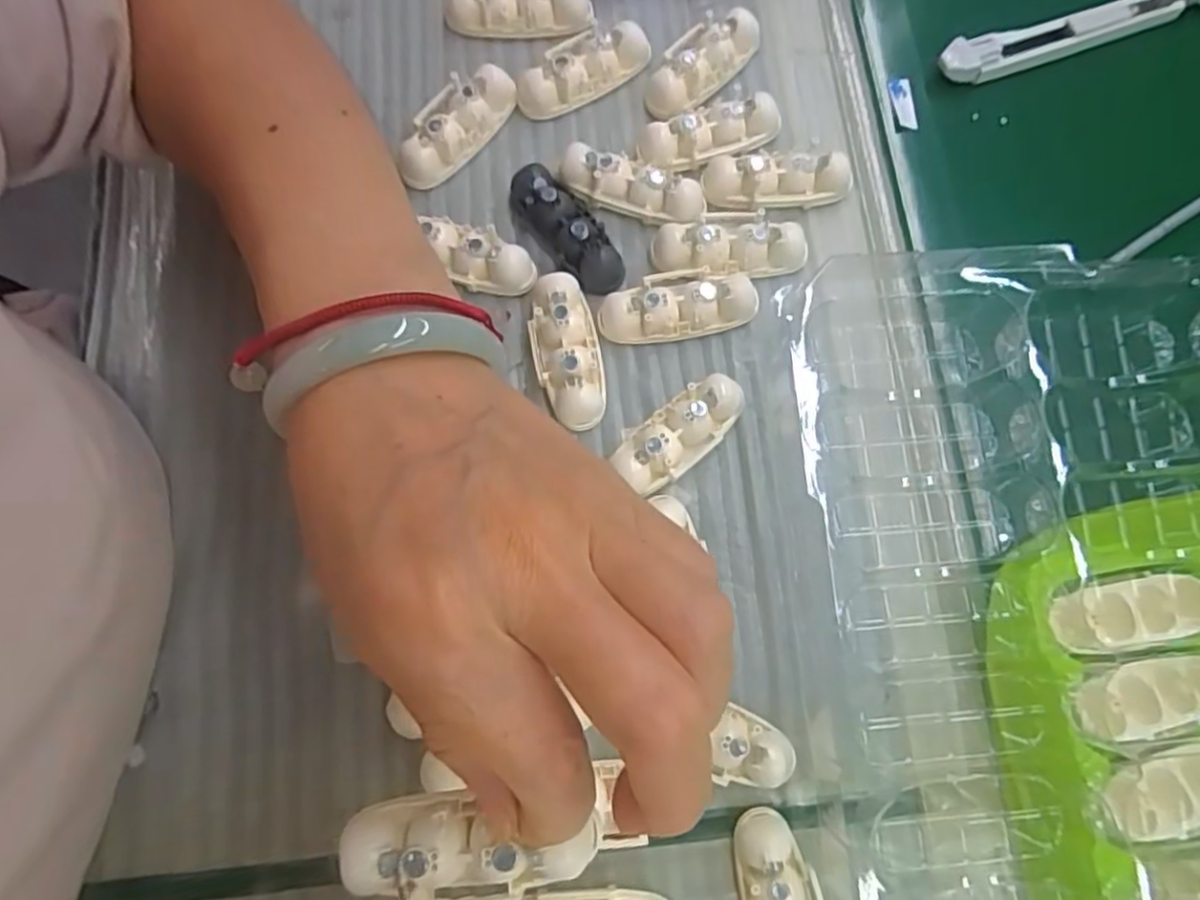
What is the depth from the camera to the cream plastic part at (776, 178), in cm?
30.7
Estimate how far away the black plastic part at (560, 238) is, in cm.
29.5
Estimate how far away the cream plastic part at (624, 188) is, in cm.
30.1
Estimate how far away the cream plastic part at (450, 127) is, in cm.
30.8
